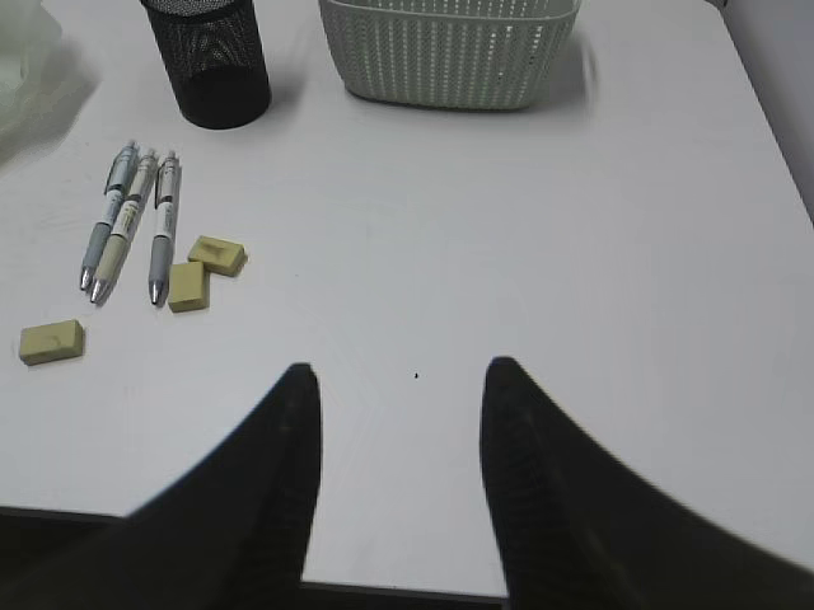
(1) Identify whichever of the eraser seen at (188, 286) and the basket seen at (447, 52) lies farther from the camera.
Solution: the basket
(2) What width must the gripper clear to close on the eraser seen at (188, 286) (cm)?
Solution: roughly 2.2 cm
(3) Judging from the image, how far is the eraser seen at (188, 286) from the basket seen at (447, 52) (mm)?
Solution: roughly 244 mm
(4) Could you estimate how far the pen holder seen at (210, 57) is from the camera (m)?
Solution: roughly 0.449 m
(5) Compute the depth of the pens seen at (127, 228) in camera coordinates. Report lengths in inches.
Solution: roughly 16.6 in
